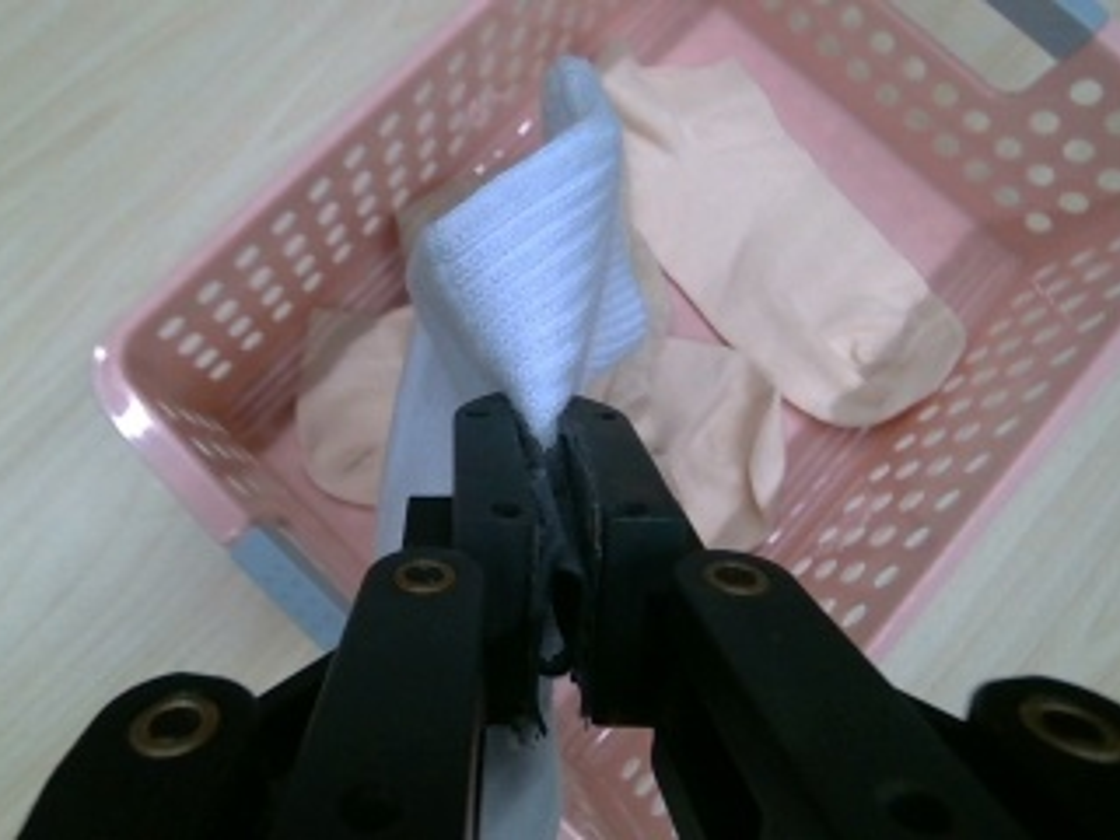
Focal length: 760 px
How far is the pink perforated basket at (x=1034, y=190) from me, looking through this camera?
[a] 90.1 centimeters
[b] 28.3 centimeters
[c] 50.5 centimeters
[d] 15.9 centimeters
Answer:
b
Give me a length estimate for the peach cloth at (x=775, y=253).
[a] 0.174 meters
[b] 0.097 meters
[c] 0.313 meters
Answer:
a
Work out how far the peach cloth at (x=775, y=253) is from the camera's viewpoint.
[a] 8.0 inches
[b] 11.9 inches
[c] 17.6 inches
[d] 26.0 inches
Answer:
b
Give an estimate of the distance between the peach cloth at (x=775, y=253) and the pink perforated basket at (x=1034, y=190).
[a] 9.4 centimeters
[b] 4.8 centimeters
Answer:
a
